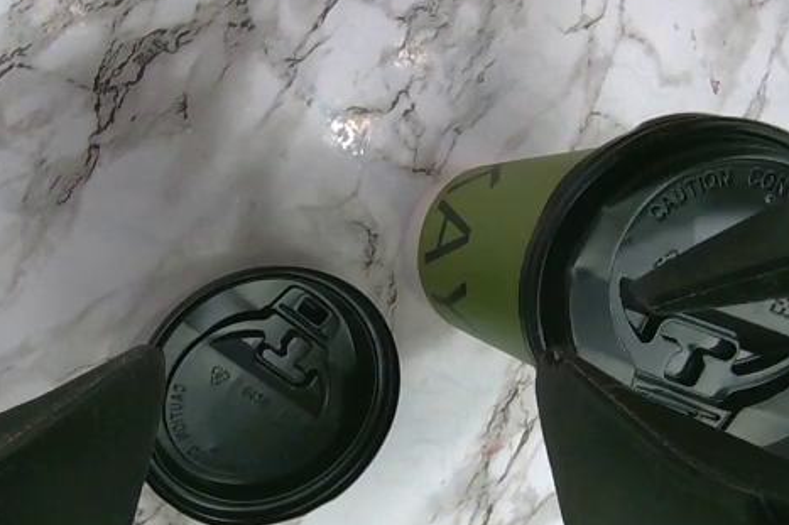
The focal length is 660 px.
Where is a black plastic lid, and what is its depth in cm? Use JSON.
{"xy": [279, 353], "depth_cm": 22.8}
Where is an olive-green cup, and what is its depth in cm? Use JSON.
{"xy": [475, 232], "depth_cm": 21.0}
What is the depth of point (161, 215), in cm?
21.2
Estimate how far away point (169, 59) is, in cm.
20.6
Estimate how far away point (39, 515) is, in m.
0.095
